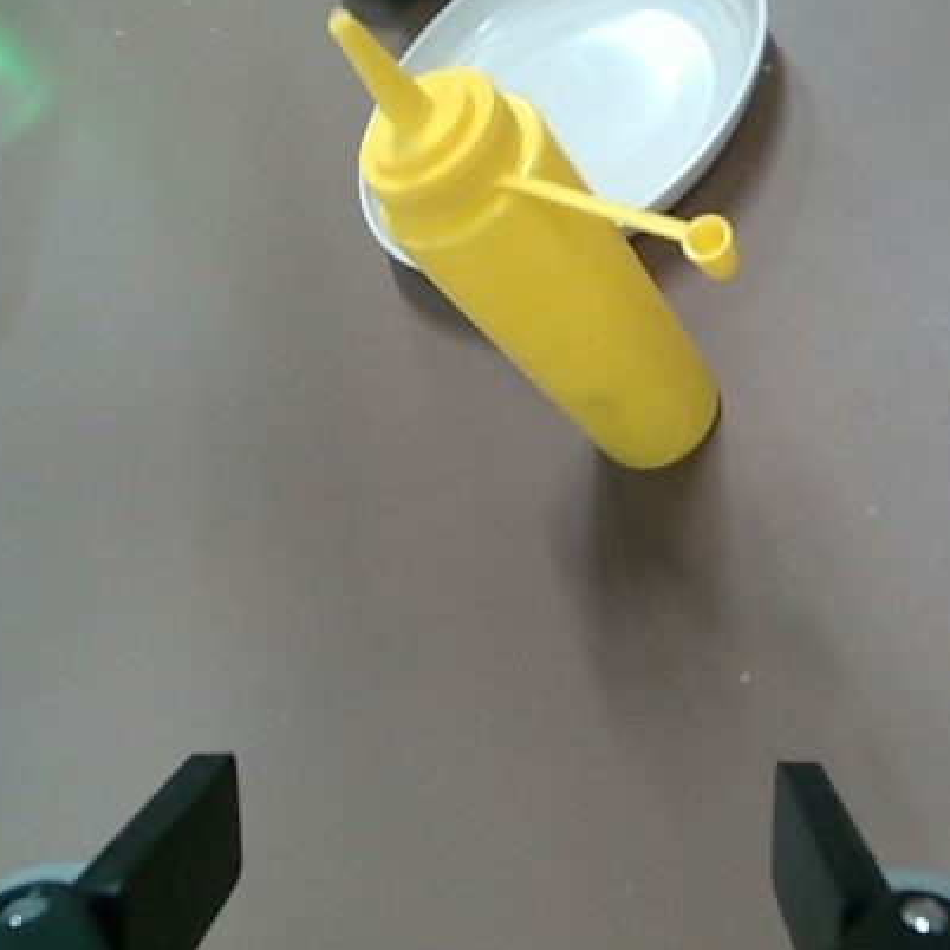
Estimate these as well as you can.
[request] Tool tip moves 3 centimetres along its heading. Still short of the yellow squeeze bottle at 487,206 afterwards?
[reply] Yes
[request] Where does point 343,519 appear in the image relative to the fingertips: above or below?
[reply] Above
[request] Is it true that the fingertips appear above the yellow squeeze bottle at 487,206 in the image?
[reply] No
